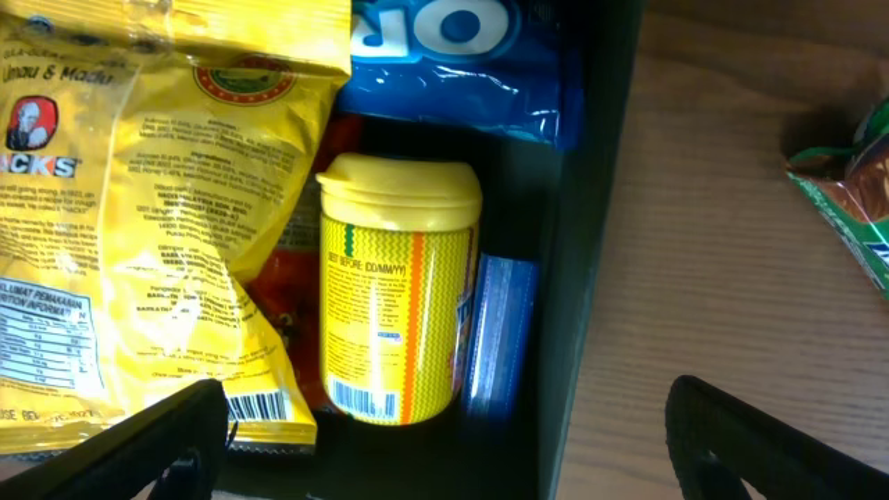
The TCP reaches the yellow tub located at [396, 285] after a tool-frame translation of 1.4 centimetres to the left, 0.2 centimetres up and 5.2 centimetres forward.
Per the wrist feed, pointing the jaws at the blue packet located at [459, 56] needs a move up.
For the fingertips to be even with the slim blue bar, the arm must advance 6.1 centimetres.
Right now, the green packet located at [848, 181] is 16.5 centimetres from the gripper tips.
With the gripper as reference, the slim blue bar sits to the right.
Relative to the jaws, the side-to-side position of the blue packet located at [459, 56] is 0.5 centimetres to the right.
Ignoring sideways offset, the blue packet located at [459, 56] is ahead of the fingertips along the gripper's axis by 8.1 centimetres.
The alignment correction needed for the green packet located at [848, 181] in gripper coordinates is 14.1 centimetres to the right and 2.8 centimetres up.
